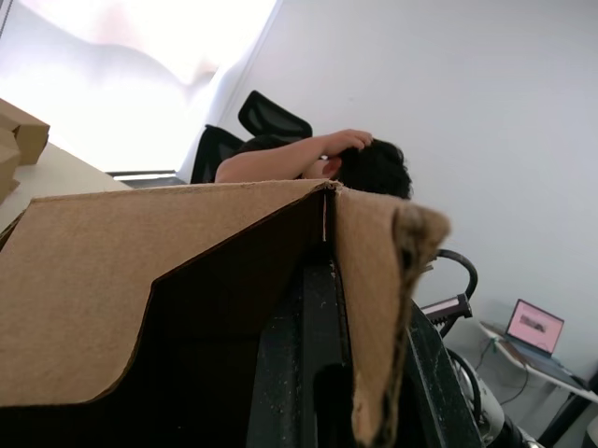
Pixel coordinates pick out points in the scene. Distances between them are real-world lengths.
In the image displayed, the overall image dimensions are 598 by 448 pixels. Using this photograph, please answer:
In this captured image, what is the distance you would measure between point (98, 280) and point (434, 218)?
68 millimetres

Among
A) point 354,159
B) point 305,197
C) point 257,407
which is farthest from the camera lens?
point 354,159

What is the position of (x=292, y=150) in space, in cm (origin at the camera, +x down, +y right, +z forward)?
(-18.1, -1.8, 93.1)

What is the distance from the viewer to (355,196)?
0.070 metres

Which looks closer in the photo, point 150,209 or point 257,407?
point 257,407

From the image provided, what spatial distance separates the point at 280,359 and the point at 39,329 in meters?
0.051

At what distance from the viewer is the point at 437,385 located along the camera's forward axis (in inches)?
2.38

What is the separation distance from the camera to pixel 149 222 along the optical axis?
8.1 cm

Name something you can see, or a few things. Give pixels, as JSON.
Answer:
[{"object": "small cardboard box", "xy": [224, 308]}]

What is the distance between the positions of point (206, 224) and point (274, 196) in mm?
15

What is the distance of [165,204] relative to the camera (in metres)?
0.083

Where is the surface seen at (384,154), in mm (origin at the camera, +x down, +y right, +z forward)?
(-170, 212, 923)

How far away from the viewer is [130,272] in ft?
0.250

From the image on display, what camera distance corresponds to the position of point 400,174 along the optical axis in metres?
0.920

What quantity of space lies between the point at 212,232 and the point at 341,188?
0.028 metres

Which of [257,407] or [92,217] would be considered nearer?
[257,407]

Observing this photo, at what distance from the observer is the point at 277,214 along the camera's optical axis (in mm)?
77

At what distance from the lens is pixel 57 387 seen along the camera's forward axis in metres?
0.067
